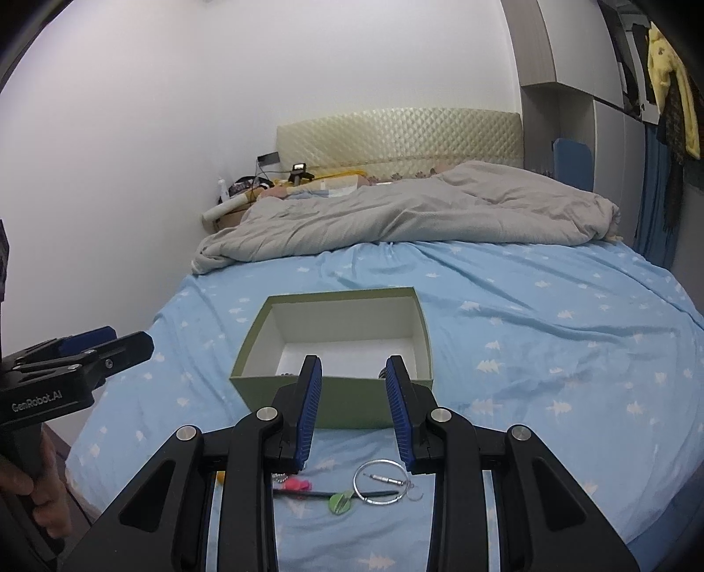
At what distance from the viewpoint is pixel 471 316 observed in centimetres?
47.6

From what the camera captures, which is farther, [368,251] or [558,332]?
[368,251]

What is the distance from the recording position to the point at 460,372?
0.376 metres

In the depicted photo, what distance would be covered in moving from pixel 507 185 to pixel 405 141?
2.815 ft

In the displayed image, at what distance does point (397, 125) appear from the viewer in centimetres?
148.9

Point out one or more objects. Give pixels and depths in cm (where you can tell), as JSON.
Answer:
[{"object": "silver ring", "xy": [381, 480]}, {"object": "box", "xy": [253, 348], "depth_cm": 36.5}]

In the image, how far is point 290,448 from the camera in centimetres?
6.4

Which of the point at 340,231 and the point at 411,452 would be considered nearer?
the point at 411,452

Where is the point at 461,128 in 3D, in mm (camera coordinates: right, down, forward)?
(737, -1084, 1427)

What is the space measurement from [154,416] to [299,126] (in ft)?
5.898

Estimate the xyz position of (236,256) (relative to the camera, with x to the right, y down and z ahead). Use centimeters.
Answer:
(-36.4, -12.1, 81.7)

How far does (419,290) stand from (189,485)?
55.2 cm

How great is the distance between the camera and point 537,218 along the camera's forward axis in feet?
2.387

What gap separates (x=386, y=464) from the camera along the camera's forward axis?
0.907ft

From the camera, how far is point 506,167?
1.015 m

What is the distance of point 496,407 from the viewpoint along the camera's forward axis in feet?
1.012

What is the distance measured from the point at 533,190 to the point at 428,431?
1.133m
